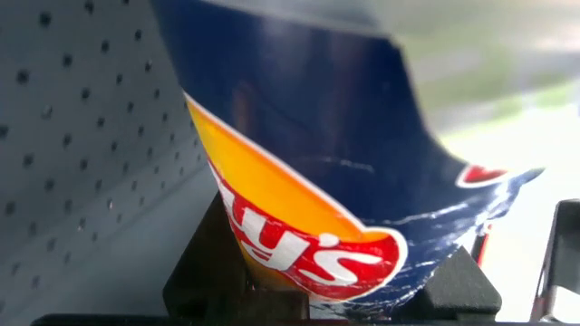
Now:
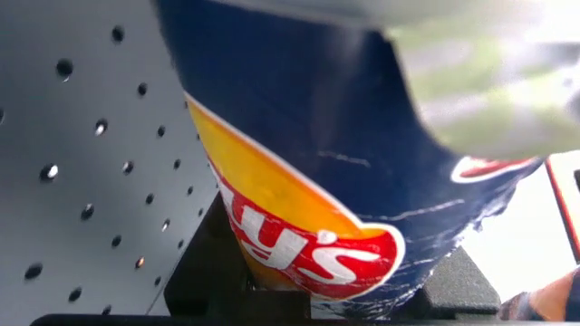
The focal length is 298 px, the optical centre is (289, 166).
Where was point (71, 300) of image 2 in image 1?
[155, 93]
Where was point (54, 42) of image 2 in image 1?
out of view
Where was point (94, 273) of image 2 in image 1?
[167, 88]
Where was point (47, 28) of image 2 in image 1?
out of view
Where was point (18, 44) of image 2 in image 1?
out of view
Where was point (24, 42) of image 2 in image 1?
out of view
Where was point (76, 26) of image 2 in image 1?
out of view
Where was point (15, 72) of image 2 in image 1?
out of view
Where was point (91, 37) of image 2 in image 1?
out of view
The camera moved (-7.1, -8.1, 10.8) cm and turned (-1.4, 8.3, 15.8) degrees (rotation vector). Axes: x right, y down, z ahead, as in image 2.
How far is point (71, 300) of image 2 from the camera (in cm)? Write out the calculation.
Same point in image 1: (155, 93)
Lens distortion: small
Without the rotation = (155, 93) rotated by (1.4, -8.3, -15.8) degrees = (81, 128)
Disparity in y = 128 - 300 = -172 px
Pixels from centre = 128 - 166 = -38 px
Depth = (focal length * move down - pixels from centre * move ahead) / disparity = (298 * (-8.1) - (-38) * 10.8) / (-172) = (-2413.8 - (-410.4)) / (-172) = -2003.4 / (-172) = 11.6 cm
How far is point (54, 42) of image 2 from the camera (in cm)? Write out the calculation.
Same point in image 1: out of view, so can't triangulate
Depth by eye ~ 8.8 cm
